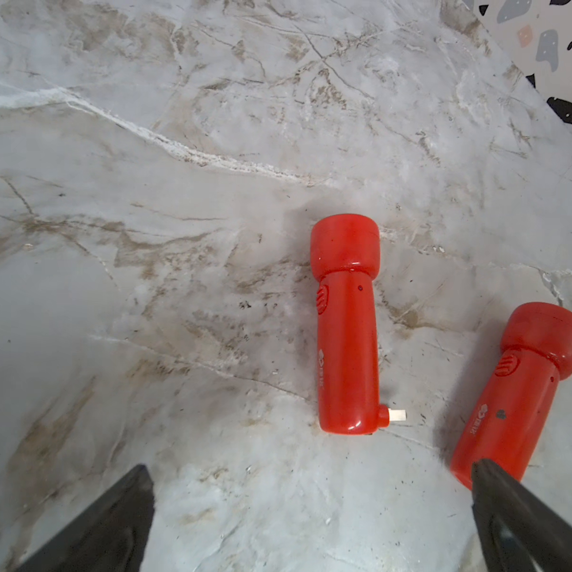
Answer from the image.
> Would the gripper have to move left or right to meet the glossy red plastic flashlight at (543, 342)?
Hmm, right.
> What's the along-axis gap between the gripper tips and the glossy red plastic flashlight at (543, 342)?
About 105 millimetres, forward only.
